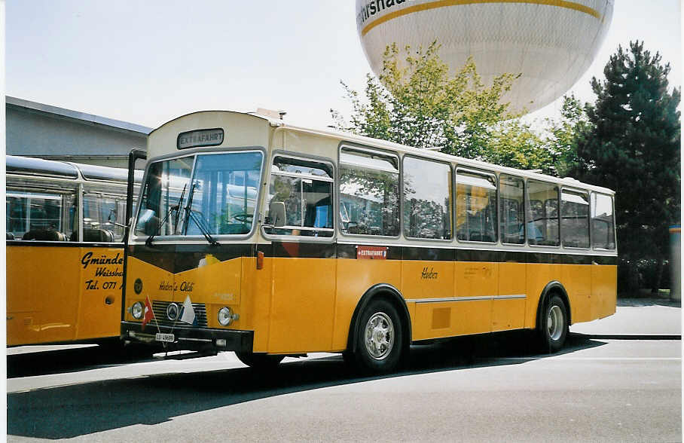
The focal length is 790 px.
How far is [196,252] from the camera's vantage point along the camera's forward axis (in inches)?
343

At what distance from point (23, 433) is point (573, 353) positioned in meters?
9.18

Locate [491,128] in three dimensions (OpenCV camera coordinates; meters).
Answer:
(5.75, -3.58, 30.38)

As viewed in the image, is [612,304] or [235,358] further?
[612,304]

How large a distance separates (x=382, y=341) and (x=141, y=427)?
13.1ft

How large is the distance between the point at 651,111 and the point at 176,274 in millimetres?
25590

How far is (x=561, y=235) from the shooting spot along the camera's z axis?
13984 mm

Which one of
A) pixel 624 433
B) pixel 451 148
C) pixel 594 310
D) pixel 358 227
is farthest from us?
pixel 451 148

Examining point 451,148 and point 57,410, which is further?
point 451,148

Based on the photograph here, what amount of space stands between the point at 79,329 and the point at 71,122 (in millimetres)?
14059

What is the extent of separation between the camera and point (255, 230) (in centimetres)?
845

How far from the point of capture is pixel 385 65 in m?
30.2

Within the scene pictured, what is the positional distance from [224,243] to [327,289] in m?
1.37

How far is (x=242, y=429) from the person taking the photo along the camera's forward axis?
650 centimetres

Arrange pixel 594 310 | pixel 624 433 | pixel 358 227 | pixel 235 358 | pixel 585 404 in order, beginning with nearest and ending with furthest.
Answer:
1. pixel 624 433
2. pixel 585 404
3. pixel 358 227
4. pixel 235 358
5. pixel 594 310

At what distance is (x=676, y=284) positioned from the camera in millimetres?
27047

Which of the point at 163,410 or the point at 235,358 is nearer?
the point at 163,410

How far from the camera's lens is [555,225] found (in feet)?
45.4

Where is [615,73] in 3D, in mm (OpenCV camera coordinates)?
(10788, -5848, 31219)

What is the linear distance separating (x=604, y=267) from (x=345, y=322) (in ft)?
25.9

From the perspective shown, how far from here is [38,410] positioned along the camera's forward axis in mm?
7355

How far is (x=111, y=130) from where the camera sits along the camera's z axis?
24266 millimetres

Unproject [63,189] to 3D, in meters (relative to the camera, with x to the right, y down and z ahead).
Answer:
(-3.86, -0.44, 10.97)
